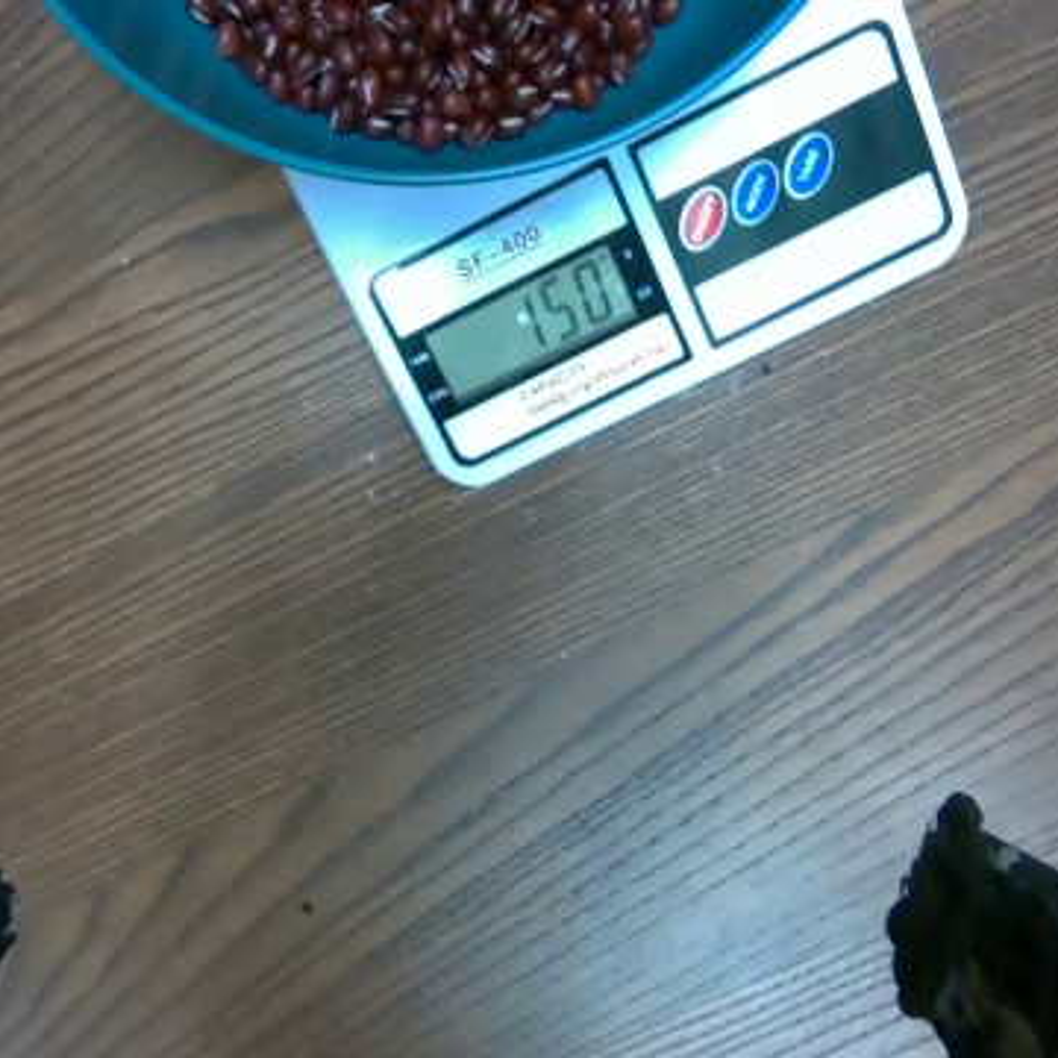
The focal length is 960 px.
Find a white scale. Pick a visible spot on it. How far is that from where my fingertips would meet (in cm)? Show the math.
Where the fingertips would meet: pixel (461, 869), depth ≈ 9.5 cm
White scale: pixel (562, 289), depth ≈ 24.7 cm
Ahead = object depth - fingertip depth = 24.7 - 9.5 = 15.2 cm
Right of the fingertips ≈ 2.5 cm
Down from the fingertips ≈ -9.6 cm
Straight-line distance = √(ahead² + right² + down²) = √(15.2² + 2.5² + (-9.6)²) = 18.2 cm
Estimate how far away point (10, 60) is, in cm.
26.0
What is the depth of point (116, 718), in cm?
29.2
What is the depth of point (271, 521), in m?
0.279
